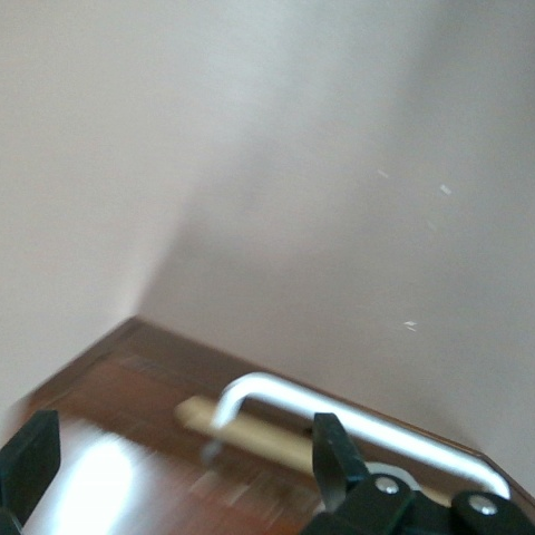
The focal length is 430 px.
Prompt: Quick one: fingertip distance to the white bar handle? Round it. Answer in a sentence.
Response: The white bar handle is 0.11 metres away.

